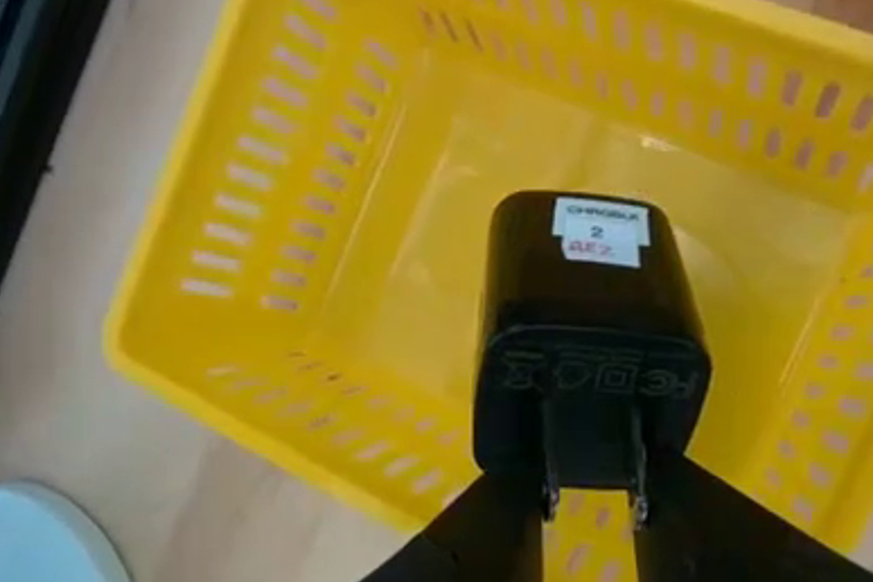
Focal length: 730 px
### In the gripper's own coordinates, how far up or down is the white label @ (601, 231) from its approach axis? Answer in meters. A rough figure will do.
0.03 m up

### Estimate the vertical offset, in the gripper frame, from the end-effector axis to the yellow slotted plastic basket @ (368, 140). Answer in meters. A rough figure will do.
0.04 m up

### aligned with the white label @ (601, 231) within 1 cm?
No

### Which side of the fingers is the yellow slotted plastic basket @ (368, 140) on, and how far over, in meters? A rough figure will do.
0.05 m to the left

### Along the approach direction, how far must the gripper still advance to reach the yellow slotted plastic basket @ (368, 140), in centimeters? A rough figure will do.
Around 10 cm

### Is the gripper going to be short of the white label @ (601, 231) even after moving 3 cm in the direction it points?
No

